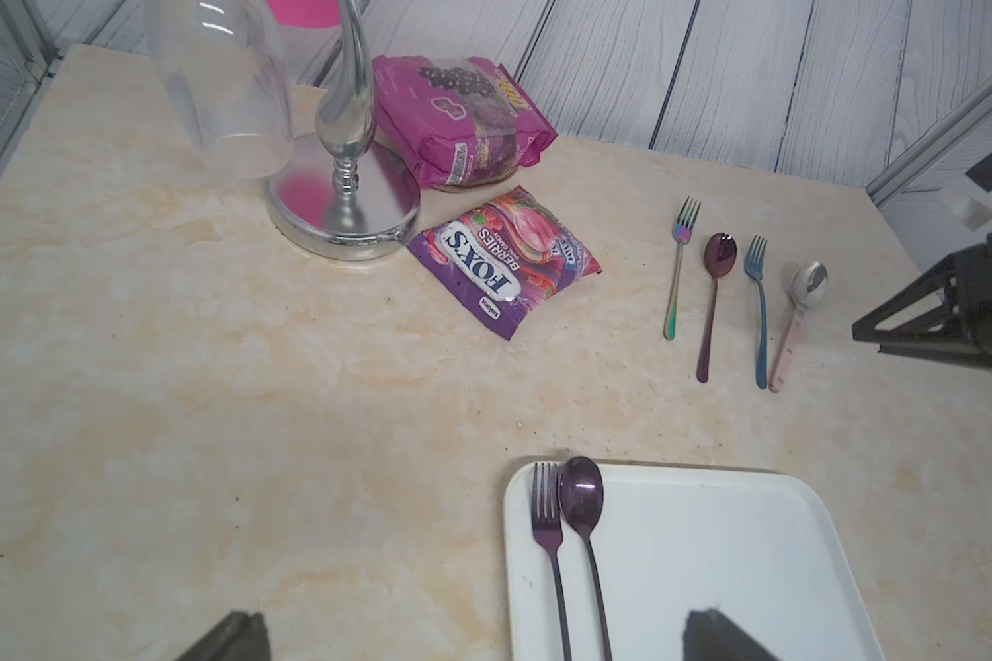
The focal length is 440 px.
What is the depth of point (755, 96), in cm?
61.8
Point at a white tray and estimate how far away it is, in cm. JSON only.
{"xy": [703, 539], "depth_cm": 35.7}
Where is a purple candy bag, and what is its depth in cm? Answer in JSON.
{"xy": [465, 126], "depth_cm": 41.4}
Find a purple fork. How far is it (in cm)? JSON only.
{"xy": [545, 506], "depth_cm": 32.9}
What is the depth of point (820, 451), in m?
0.433
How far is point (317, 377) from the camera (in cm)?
34.3
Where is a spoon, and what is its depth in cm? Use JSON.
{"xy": [721, 247], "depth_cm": 51.1}
